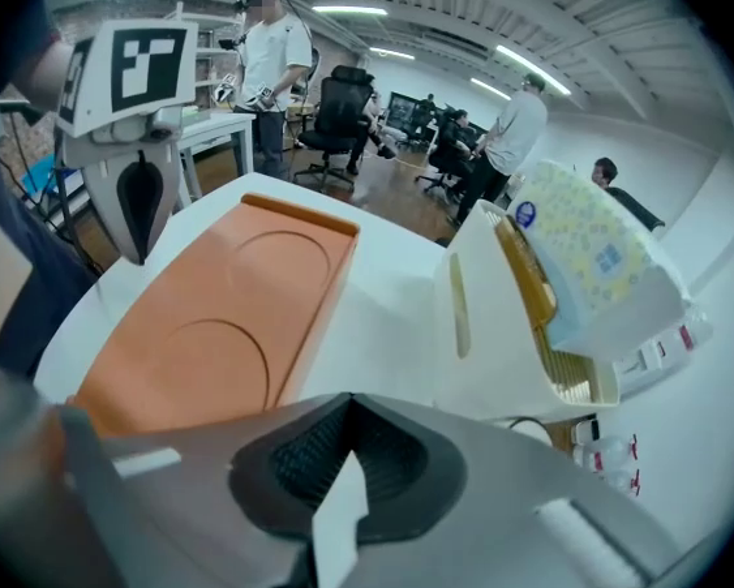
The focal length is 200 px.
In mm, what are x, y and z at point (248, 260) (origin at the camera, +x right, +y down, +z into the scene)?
(-98, -29, 146)

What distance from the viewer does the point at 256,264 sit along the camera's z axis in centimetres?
14.7

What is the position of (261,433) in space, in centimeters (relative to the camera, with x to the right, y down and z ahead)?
(-3.9, 5.2, 5.8)

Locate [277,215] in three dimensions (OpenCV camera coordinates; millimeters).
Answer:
(-91, -80, 182)

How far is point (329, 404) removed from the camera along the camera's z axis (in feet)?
0.299

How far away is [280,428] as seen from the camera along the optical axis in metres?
0.065

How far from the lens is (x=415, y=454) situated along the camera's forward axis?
0.060 meters

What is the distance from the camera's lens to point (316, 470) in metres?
0.070

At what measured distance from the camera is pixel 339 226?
0.600ft

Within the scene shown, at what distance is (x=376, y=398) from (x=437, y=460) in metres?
0.050

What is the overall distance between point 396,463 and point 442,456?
29mm

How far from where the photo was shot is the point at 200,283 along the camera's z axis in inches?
4.91

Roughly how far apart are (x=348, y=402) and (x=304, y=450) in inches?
1.38

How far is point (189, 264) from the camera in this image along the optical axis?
12.9 centimetres

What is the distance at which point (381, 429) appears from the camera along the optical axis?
0.079 metres
